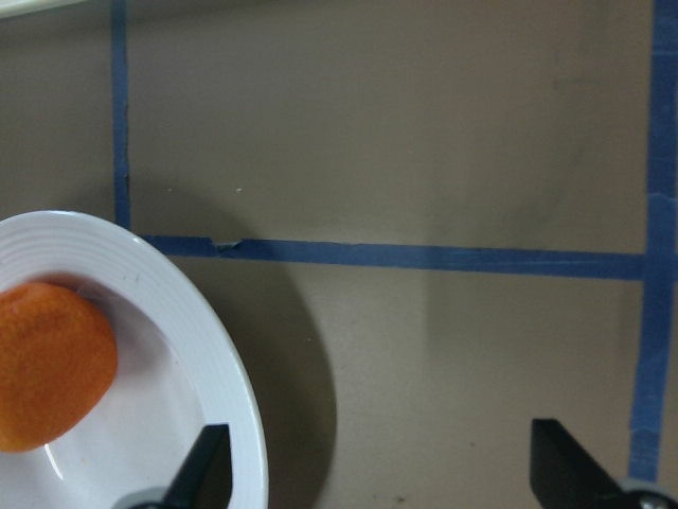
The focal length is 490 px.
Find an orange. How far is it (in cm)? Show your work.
Position in the image: (57, 339)
Endpoints: (58, 286), (58, 436)
Size in the image = 436 - 286 = 150 px
Actual size ≈ 6.8 cm
Distance from the camera = focal length × actual size / size in the image = 490 × 6.8 / 150 = 22.2 cm
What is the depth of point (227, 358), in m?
0.206
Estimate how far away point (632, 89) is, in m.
0.178
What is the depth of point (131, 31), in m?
0.248
